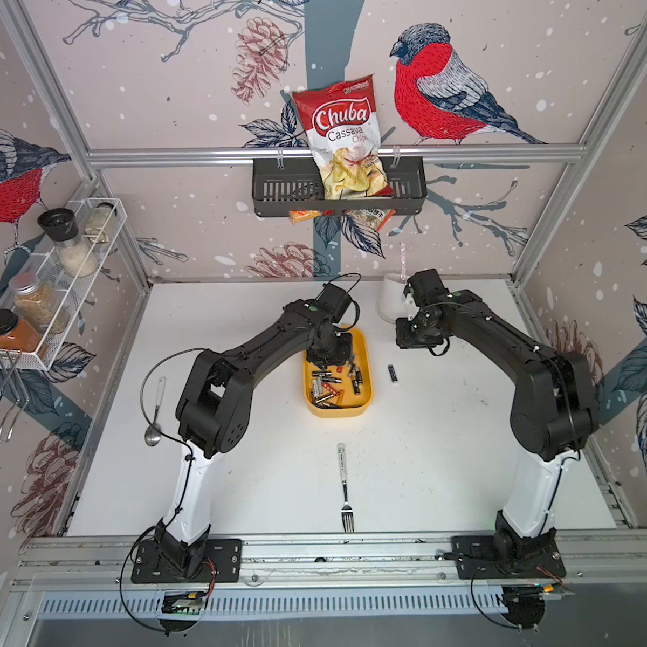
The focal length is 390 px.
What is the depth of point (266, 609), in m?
0.706
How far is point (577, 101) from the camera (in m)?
0.887
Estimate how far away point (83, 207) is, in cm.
90.7
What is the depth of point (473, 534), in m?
0.769
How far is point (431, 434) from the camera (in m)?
0.911
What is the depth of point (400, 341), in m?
0.861
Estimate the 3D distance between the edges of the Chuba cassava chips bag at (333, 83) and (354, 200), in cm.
24.7
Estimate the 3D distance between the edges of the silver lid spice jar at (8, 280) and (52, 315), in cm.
8.3
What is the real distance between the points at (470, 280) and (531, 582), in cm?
80.4
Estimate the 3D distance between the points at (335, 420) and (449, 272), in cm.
65.0
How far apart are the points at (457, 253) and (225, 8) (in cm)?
88.5
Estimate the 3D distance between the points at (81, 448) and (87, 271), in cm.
44.3
